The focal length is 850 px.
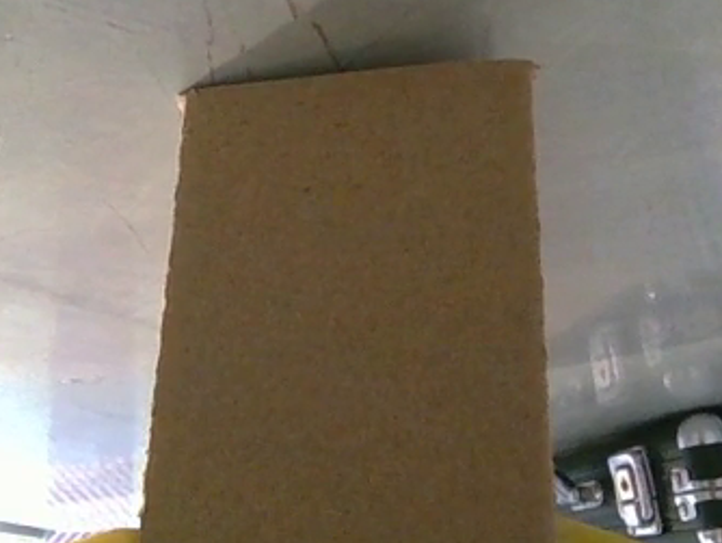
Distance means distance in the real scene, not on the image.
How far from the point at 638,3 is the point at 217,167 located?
5.0 cm

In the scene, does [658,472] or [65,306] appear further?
[658,472]

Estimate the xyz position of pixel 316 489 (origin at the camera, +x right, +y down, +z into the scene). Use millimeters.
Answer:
(-4, 20, 79)

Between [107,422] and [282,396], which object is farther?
[107,422]

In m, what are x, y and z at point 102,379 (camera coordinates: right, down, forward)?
(-0.072, 0.030, 0.235)

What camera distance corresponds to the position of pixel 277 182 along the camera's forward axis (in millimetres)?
90

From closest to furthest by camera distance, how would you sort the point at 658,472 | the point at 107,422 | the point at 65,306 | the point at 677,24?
the point at 677,24 → the point at 65,306 → the point at 107,422 → the point at 658,472

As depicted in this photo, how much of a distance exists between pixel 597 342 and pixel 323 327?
0.600 feet

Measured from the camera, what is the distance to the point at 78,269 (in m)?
0.15

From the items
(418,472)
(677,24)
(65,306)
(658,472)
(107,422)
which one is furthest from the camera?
(658,472)

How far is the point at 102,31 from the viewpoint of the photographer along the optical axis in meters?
0.09

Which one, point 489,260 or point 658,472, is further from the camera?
point 658,472

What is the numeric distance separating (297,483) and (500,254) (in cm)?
3.0

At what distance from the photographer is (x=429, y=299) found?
84 mm

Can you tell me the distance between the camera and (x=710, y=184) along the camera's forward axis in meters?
0.15

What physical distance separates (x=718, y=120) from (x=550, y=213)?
0.04 meters

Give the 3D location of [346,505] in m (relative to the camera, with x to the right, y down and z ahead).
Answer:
(-0.001, 0.021, 0.078)

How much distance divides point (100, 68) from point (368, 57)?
31 millimetres

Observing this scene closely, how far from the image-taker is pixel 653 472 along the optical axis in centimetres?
40.9

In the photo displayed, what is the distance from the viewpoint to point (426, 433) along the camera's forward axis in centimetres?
8.0

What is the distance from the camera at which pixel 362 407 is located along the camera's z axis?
3.20 inches

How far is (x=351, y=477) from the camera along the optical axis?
7.9 cm

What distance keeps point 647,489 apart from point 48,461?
27.4 cm
